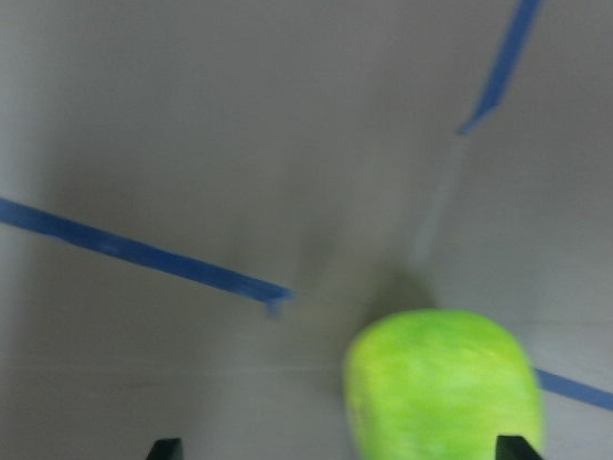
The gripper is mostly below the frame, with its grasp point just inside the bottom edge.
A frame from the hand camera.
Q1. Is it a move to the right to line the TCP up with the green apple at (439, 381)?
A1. yes

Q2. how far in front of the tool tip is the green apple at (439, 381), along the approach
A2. 3.2 cm

